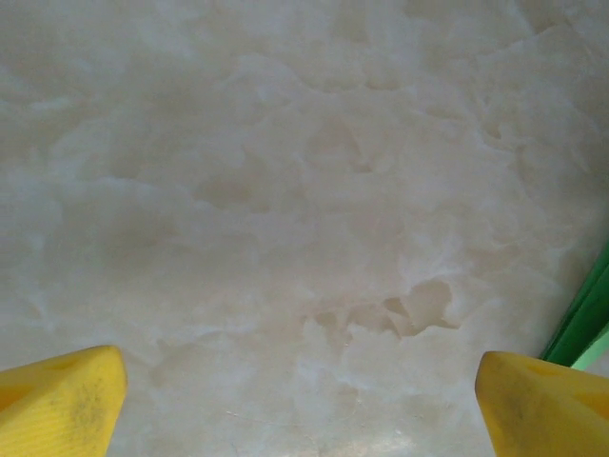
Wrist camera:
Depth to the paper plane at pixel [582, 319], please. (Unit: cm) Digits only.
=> 21.4
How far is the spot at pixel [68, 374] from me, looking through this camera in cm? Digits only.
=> 7.4
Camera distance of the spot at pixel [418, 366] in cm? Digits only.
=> 19.0
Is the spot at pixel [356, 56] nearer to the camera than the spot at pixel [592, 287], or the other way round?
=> spot at pixel [356, 56]
